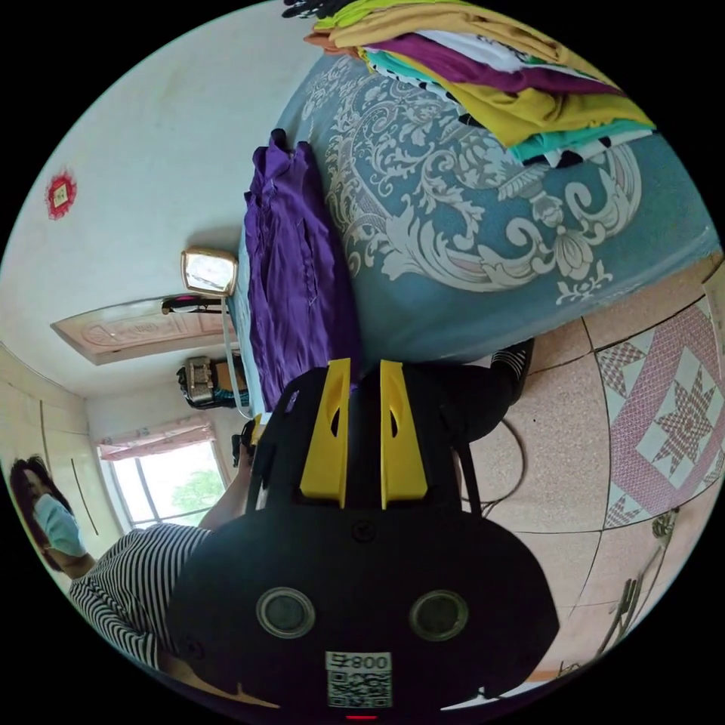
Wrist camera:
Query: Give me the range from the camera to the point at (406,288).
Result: ~19.4 centimeters.
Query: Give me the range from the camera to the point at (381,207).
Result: ~20.0 centimeters.
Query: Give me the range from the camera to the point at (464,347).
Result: ~22.5 centimeters.
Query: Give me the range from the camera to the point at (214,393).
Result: ~239.7 centimeters.
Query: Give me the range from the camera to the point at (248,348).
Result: ~104.1 centimeters.
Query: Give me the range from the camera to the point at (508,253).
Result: ~11.8 centimeters.
